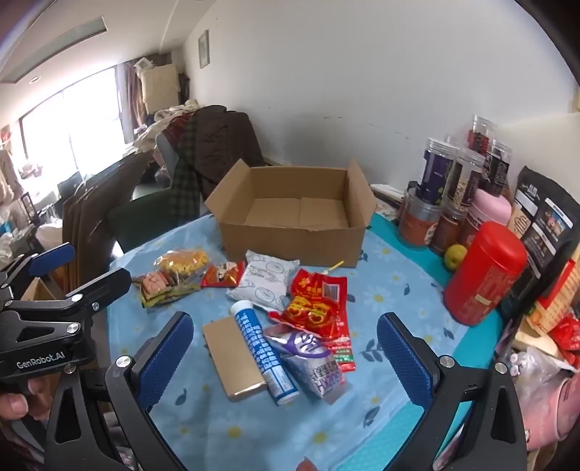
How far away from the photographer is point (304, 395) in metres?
0.22

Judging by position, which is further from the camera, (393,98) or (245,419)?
(393,98)

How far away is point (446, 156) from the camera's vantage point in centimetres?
28.6

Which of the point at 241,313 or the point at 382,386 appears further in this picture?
the point at 241,313

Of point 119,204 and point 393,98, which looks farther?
point 119,204

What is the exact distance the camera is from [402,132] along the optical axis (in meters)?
0.51

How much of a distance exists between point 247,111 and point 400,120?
1.02 meters

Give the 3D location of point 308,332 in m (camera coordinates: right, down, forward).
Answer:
(0.027, 0.103, 0.255)

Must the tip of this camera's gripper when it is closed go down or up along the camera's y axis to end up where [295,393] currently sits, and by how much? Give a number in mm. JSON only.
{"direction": "down", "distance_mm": 121}

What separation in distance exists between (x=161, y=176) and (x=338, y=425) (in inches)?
69.06

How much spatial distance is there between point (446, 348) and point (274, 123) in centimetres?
113.9

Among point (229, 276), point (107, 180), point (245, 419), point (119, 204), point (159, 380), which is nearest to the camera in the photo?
point (159, 380)

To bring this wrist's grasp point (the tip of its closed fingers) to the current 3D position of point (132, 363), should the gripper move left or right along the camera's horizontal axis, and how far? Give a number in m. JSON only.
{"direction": "left", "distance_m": 0.057}

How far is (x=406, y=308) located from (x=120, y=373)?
35.7cm

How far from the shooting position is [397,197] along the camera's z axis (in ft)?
1.78

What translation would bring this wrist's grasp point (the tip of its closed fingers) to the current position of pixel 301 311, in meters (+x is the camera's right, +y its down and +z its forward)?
(0.018, 0.045, 0.147)

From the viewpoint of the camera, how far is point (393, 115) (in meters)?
0.51

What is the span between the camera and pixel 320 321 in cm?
26.2

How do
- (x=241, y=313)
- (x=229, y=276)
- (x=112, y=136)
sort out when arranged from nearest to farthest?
(x=241, y=313) < (x=229, y=276) < (x=112, y=136)

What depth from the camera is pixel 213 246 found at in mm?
420

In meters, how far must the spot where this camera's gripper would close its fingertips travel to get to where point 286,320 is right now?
0.17

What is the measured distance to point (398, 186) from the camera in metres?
0.60

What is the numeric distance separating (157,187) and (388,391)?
1.80 m

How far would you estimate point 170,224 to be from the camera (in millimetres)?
1076

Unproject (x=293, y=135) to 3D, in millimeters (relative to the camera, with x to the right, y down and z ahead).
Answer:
(34, -512, 938)

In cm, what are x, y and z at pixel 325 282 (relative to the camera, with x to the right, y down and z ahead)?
(5.0, 4.6, 28.0)

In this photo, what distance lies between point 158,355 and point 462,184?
47.0cm
